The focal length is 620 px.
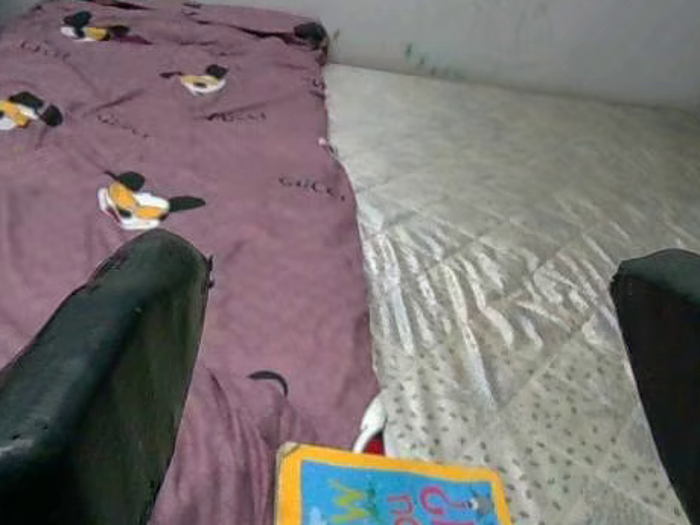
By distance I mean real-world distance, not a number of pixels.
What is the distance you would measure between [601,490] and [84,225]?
23.83 inches

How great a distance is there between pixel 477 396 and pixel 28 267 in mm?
478

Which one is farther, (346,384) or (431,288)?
(431,288)

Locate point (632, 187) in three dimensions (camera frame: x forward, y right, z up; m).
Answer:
(1.173, 0.542, 0.143)

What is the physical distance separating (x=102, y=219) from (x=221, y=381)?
0.33 m

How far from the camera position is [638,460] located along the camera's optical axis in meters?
0.58

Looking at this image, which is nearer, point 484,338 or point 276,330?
point 276,330

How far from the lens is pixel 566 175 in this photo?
3.827 ft

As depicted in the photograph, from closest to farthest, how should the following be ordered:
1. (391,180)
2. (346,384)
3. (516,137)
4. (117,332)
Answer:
(117,332)
(346,384)
(391,180)
(516,137)

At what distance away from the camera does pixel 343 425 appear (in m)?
0.54

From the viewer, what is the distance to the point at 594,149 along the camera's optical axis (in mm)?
1323

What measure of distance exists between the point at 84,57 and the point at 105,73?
0.292 feet

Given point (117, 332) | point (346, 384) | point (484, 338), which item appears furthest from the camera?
point (484, 338)

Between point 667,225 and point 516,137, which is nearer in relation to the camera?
point 667,225

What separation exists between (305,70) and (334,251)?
0.67 meters

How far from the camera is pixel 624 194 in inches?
44.74

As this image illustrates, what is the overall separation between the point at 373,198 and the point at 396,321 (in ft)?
0.96

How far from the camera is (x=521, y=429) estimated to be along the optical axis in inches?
23.44

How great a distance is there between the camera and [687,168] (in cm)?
132.7

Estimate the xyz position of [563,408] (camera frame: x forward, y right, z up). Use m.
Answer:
(0.628, 0.217, -0.148)

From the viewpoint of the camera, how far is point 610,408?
639mm

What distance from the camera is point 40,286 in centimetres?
62.3

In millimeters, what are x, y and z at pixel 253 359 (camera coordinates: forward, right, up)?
(585, -90, -91)
